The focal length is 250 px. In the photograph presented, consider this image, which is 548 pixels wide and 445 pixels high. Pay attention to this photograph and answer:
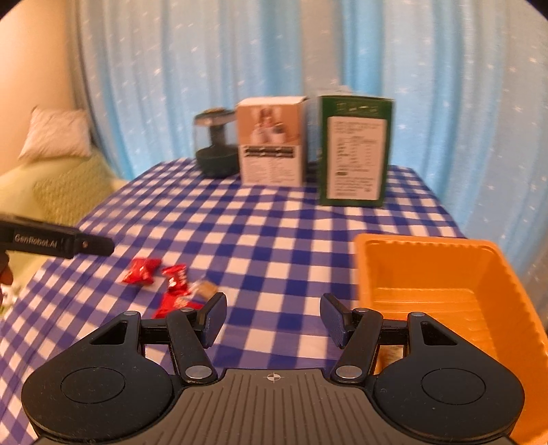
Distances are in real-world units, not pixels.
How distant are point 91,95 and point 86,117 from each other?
0.138 m

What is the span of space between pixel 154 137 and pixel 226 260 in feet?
3.178

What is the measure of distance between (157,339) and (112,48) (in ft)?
4.499

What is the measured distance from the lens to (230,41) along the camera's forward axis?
0.637 metres

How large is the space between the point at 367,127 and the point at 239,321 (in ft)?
1.124

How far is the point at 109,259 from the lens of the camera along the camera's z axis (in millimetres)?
368

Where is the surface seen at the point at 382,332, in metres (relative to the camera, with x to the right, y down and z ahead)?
(0.041, 0.036, 0.085)

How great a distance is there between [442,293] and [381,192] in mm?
219

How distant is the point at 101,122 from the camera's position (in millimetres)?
1078

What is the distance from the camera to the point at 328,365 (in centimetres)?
22.4

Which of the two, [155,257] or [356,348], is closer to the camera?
[356,348]

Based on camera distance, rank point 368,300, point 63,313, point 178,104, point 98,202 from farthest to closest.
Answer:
1. point 98,202
2. point 178,104
3. point 63,313
4. point 368,300

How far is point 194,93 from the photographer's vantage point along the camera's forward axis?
811 millimetres

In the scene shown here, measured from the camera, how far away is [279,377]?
0.176 ft

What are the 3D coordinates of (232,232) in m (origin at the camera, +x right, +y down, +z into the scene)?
(-0.065, -0.007, 0.407)

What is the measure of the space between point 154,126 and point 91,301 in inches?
35.46

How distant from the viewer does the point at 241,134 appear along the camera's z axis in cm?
49.7

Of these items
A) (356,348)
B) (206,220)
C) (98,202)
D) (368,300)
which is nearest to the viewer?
(356,348)

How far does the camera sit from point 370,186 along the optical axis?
1.395 feet

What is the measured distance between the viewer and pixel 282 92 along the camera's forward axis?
0.738 m

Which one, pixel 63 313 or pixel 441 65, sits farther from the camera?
pixel 441 65

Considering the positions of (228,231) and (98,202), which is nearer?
(228,231)

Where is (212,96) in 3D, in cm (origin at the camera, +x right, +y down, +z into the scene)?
(-21.1, -49.0, 78.4)
